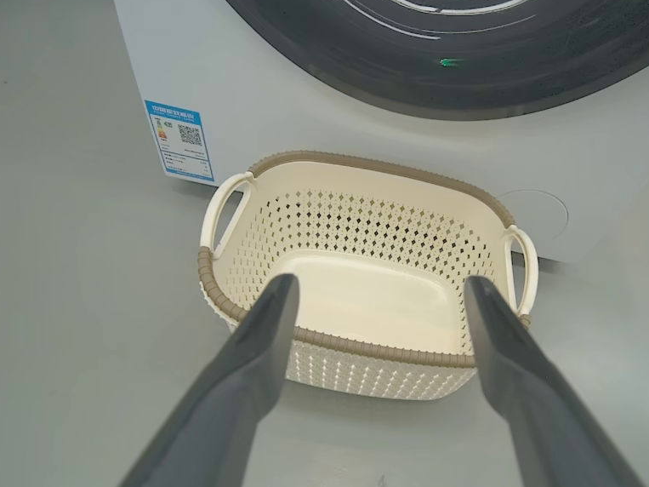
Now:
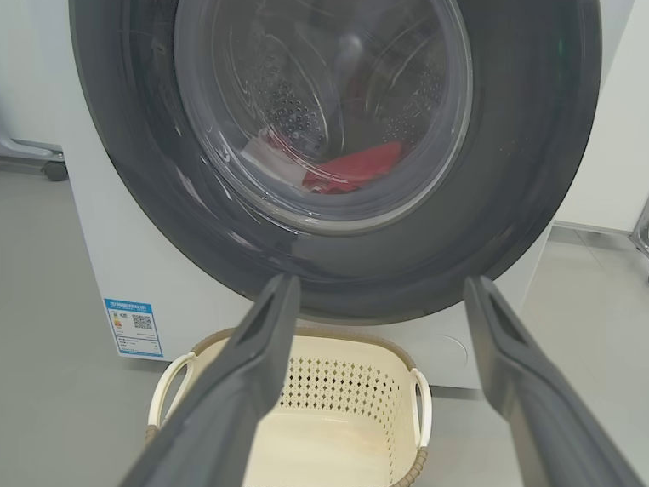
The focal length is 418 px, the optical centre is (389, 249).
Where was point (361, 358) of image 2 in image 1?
[443, 208]
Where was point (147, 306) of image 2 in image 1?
[196, 116]
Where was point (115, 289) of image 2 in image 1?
[155, 90]
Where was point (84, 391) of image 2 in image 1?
[129, 209]
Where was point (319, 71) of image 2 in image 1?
out of view
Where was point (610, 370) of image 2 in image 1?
out of view
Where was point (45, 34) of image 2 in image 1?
out of view
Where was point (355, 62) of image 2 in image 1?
out of view
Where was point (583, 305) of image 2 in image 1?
out of view
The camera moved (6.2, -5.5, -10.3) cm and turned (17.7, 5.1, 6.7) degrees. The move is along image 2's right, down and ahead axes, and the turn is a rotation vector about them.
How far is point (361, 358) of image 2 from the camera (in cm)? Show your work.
Same point in image 1: (443, 208)
Lens distortion: small
Corrected for the turn = (443, 208) rotated by (-17.7, -5.1, -6.7) degrees = (408, 334)
Disparity in x = 408 - 361 = 47 px
Pixels from centre = 408 - 389 = 19 px
Depth = (focal length * move right - pixels from centre * move ahead) / disparity = (418 * 6.2 - 19 * (-10.3)) / 47 = (2591.6 - (-195.7)) / 47 = 2787.3 / 47 = 59.3 cm
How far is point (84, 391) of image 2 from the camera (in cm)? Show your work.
Same point in image 1: (129, 209)
Lens distortion: too large to triangulate
Depth ≈ 60.5 cm
